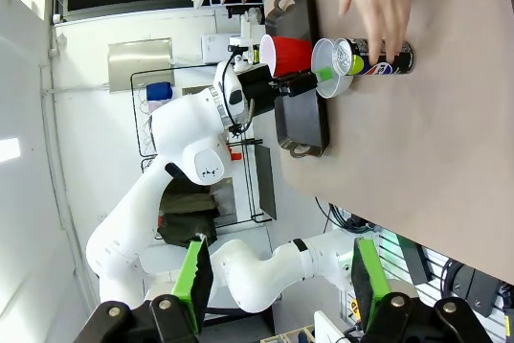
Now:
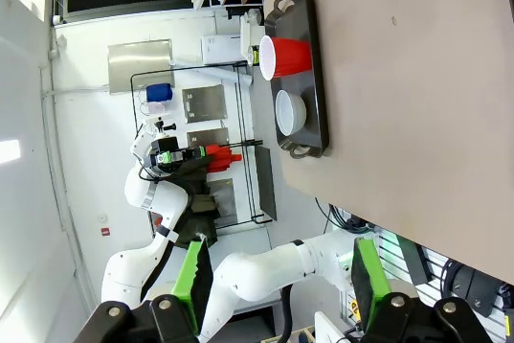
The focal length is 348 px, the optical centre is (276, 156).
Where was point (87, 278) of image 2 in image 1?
[87, 277]
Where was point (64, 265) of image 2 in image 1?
[64, 264]
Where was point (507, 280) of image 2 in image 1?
[508, 280]
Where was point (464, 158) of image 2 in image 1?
[465, 158]
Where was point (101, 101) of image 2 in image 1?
[101, 99]
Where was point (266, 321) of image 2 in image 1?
[266, 320]
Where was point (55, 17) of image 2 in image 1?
[56, 16]
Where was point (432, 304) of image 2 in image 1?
[432, 304]
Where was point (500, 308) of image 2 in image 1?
[500, 308]
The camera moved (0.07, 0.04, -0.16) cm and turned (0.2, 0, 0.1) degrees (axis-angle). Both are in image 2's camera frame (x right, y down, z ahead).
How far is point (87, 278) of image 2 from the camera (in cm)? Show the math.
Same point in image 1: (87, 277)
Lens distortion: too large to triangulate
Depth by eye ~ 374.2 cm
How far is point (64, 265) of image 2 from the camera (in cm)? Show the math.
Same point in image 1: (64, 264)
Lens distortion: too large to triangulate
Depth by eye ~ 317.9 cm
